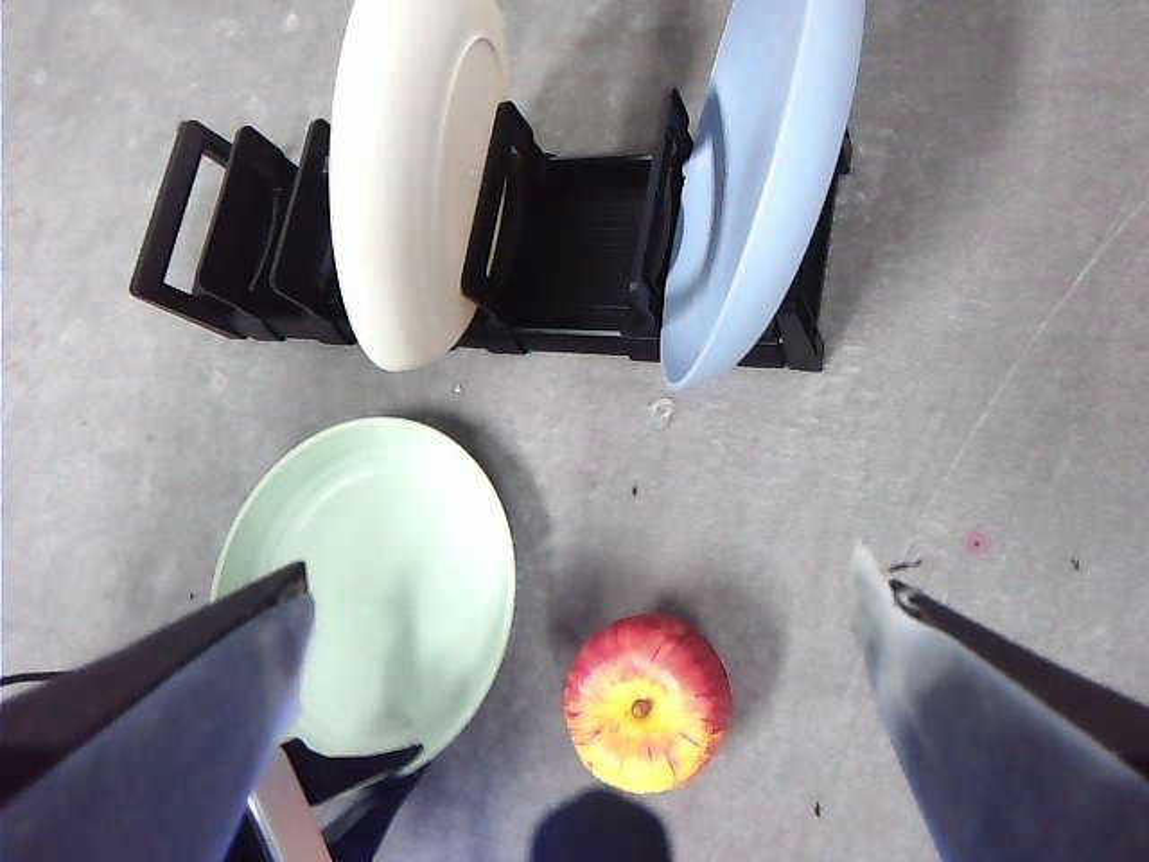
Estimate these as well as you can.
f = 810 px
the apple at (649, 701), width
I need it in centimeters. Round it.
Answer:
7 cm
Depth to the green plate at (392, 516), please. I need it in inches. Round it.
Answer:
18 in
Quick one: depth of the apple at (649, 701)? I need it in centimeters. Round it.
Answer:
33 cm
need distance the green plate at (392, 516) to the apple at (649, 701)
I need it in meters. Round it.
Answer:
0.21 m
